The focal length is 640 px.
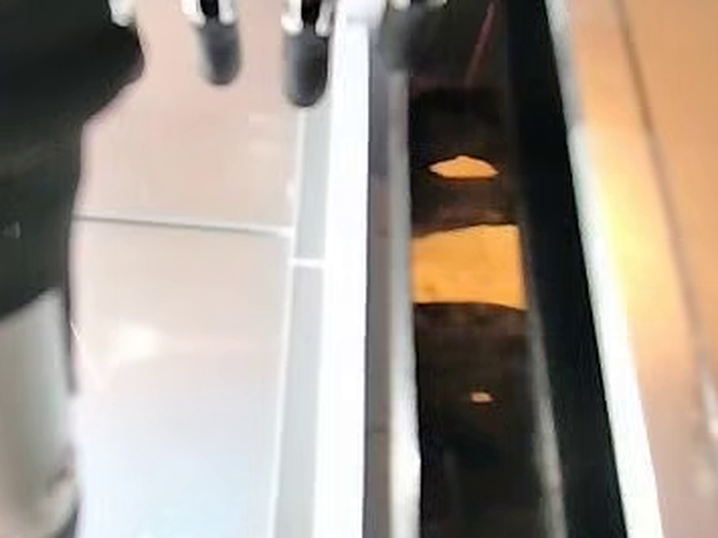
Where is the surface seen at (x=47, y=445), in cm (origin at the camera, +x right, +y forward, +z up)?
(-4.6, 9.0, -2.7)

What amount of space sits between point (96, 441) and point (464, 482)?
375 millimetres

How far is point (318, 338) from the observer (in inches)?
19.75

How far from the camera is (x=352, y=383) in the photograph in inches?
19.99

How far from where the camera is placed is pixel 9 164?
0.192 feet

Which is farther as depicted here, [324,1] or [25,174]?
[324,1]

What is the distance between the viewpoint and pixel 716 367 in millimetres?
120

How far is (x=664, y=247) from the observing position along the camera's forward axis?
12.6cm

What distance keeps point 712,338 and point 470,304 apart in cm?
3.8

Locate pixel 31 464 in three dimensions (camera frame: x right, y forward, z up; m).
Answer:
(-0.048, 0.088, -0.029)

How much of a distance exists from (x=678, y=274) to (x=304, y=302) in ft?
1.29

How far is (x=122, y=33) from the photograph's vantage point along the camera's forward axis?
0.07 metres

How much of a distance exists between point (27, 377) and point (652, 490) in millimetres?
92

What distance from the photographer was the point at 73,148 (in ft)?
0.22

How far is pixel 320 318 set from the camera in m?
0.51

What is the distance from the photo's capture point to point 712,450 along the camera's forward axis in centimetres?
11.5

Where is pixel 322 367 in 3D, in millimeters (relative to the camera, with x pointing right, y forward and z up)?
(-28, 493, -75)

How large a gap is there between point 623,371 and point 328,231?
437 millimetres

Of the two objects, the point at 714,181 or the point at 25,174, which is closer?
the point at 25,174

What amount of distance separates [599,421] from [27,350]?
102 mm
